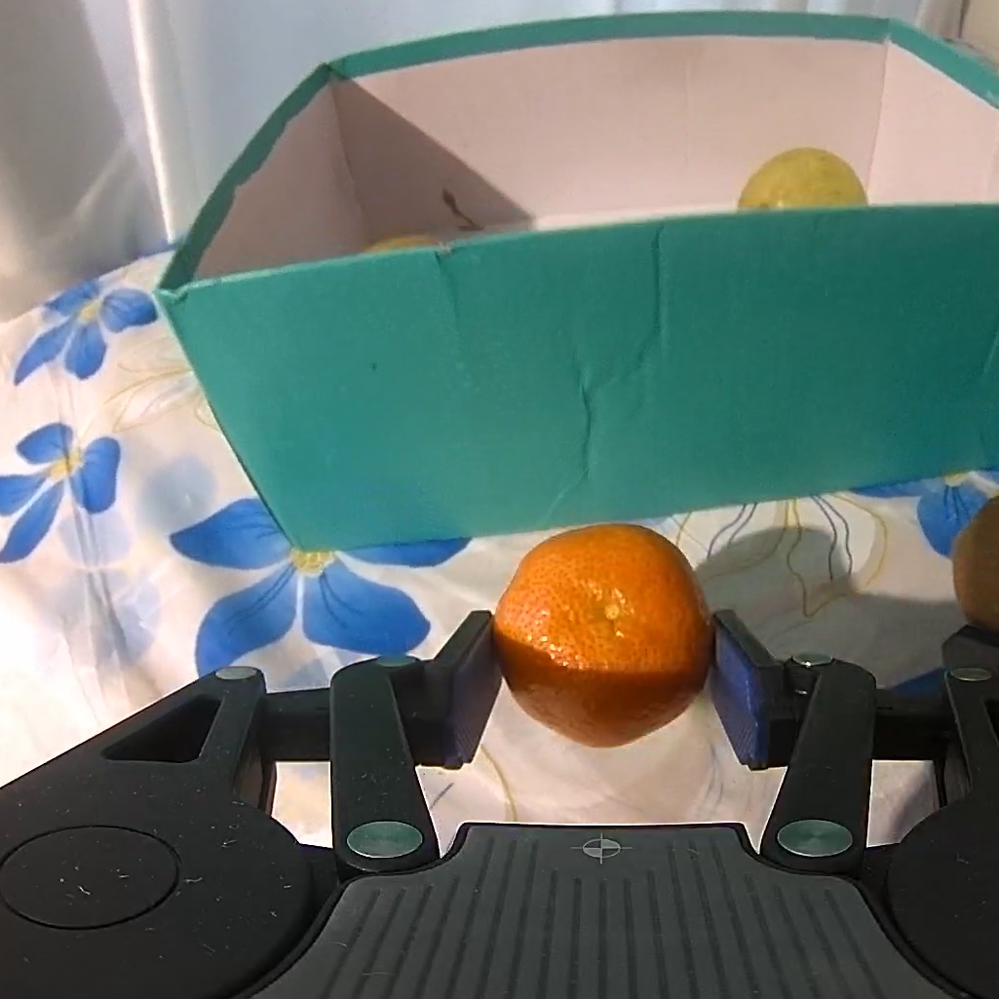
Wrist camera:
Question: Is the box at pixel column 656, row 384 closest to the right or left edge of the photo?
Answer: right

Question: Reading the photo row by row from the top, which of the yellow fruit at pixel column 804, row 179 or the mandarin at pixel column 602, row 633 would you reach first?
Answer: the yellow fruit

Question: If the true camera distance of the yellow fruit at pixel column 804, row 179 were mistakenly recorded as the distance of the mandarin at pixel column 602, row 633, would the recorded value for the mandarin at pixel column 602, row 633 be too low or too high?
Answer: too high

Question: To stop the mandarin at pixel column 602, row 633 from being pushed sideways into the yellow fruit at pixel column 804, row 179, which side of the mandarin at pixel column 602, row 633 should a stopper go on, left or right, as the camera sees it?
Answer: right

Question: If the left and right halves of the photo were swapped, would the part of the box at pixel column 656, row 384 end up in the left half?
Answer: yes

